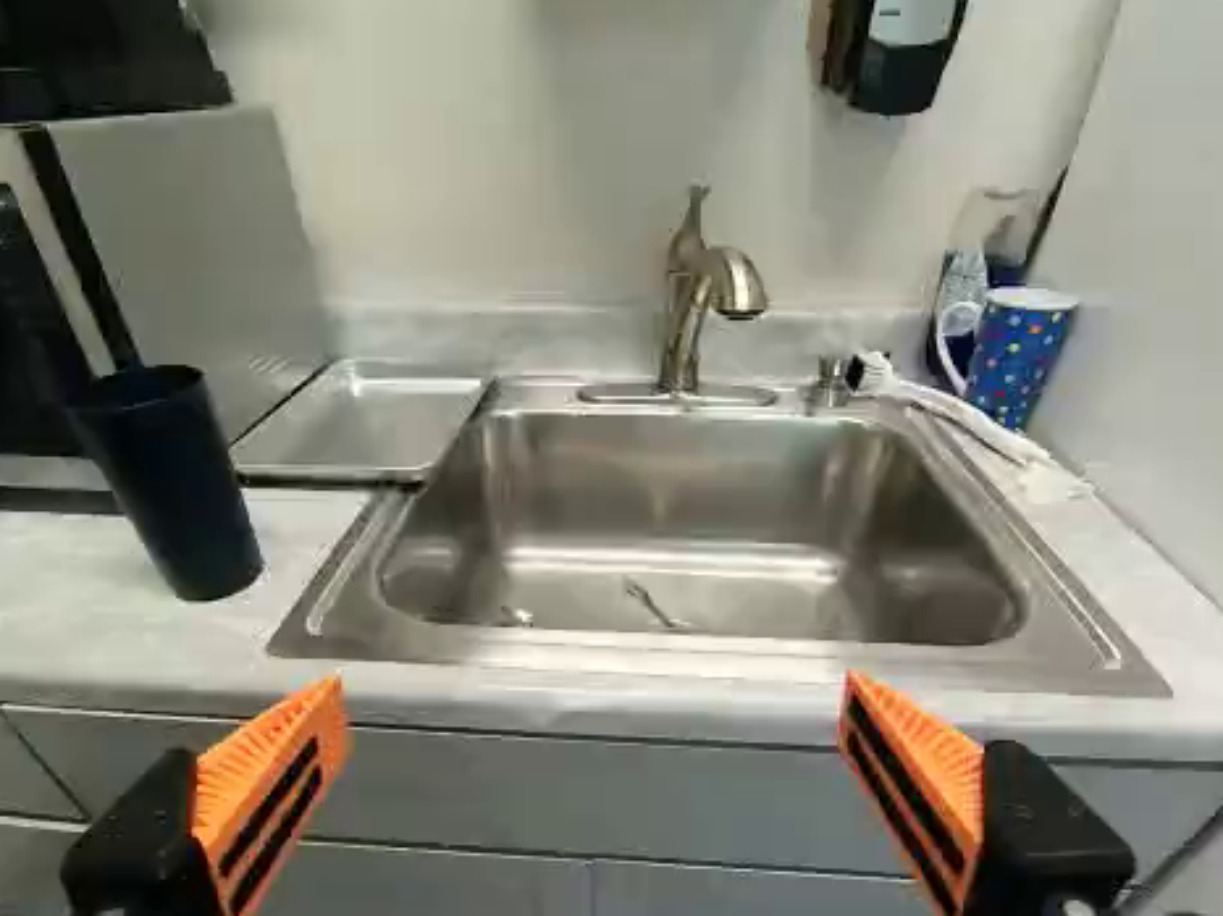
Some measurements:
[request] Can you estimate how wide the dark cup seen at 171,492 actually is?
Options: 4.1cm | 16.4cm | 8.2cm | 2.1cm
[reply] 8.2cm
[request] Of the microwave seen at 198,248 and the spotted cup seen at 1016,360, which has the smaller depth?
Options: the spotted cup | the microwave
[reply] the microwave
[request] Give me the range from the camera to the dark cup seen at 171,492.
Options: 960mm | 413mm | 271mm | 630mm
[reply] 413mm
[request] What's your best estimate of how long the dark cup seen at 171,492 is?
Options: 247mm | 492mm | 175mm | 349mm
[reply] 175mm
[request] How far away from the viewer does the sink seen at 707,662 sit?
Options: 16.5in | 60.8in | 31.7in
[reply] 16.5in
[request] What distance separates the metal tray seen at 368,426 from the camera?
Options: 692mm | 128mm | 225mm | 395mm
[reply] 692mm
